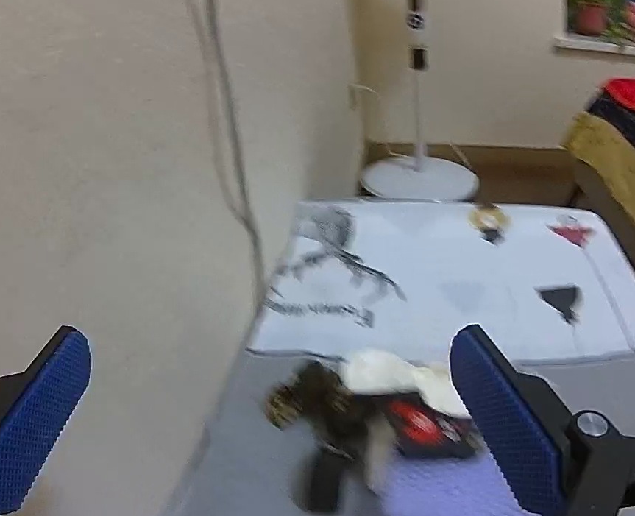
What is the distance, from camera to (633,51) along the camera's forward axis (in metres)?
1.279

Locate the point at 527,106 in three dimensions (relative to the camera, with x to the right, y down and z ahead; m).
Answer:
(0.795, -0.534, 1.489)

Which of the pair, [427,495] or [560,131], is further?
[560,131]

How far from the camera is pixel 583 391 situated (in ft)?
1.214

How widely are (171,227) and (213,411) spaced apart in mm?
184

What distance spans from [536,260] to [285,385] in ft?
1.218

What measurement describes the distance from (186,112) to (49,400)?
0.268 metres

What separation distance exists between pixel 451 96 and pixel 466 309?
1.242 metres

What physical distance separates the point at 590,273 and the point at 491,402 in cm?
52.1

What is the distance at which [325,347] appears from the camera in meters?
0.458

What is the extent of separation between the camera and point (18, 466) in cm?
7.0

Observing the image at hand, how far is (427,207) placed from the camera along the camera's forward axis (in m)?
0.669

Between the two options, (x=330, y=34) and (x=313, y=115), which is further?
(x=330, y=34)

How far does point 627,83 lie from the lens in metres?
0.923

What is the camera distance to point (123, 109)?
0.234 metres

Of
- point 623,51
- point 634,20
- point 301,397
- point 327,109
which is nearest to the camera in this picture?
point 301,397

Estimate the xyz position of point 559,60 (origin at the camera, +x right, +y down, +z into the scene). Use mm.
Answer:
(907, -681, 1374)

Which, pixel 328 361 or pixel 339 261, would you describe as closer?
pixel 328 361

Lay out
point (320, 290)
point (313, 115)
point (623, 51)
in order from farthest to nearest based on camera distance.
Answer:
point (623, 51) → point (313, 115) → point (320, 290)

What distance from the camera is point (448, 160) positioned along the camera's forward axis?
1.581m

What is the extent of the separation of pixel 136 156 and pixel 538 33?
1582 millimetres

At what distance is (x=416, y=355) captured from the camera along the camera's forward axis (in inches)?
17.44

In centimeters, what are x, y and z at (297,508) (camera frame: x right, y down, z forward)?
(-1.1, 19.2, 30.9)
